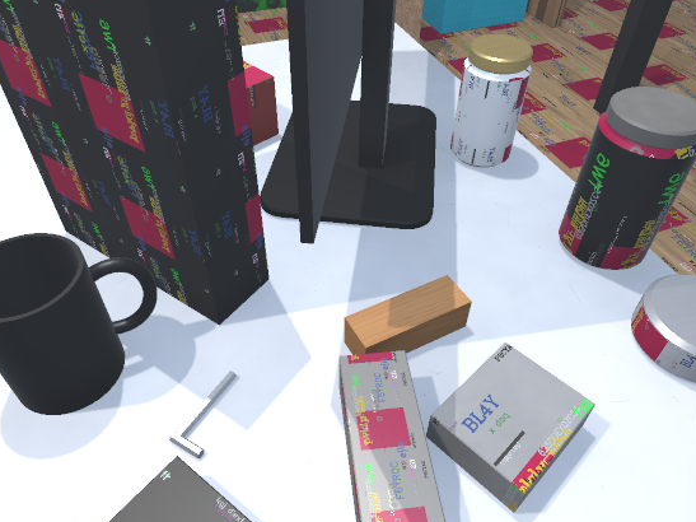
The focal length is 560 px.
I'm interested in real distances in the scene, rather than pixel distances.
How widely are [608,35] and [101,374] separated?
2.672 m

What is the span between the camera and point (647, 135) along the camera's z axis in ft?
1.329

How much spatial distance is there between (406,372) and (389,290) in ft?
0.368

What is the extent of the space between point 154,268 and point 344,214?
17.8 centimetres

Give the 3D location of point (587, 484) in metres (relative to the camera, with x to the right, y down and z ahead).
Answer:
(0.152, 0.142, 0.362)

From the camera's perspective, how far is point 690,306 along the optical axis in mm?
423

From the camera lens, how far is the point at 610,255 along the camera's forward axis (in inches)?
18.88

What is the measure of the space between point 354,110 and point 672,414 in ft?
1.476

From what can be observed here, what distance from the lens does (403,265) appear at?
0.498 m

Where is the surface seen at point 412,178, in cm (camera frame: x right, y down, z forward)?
(6.6, -8.4, 57.2)

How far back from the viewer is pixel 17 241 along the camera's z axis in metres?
0.370

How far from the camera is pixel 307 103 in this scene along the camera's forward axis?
0.891 ft

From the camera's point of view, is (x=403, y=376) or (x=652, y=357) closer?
(x=403, y=376)

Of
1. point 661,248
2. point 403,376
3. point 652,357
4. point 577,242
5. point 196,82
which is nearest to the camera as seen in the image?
point 196,82

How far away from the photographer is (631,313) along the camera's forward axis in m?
0.463

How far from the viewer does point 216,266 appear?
41.1 centimetres

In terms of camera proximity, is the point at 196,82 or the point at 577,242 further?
the point at 577,242
